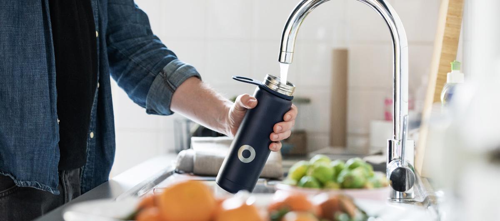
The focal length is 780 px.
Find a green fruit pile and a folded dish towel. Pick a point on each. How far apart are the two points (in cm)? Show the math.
Green fruit pile: at (335, 174), depth ~ 171.5 cm
Folded dish towel: at (215, 157), depth ~ 188.6 cm
Difference across the image ~ 27.3 cm
Depth difference = 188.6 - 171.5 = 17.1 cm
Distance = sqrt(difference across the image**2 + depth difference**2) = sqrt(27.3**2 + 17.1**2) = 32.2 cm
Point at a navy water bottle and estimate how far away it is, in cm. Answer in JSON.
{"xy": [254, 134], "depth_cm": 134.3}
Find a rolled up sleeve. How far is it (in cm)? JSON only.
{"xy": [167, 86], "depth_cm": 171.7}
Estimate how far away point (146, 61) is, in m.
1.746
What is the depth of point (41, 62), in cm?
148.3
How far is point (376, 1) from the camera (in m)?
1.353
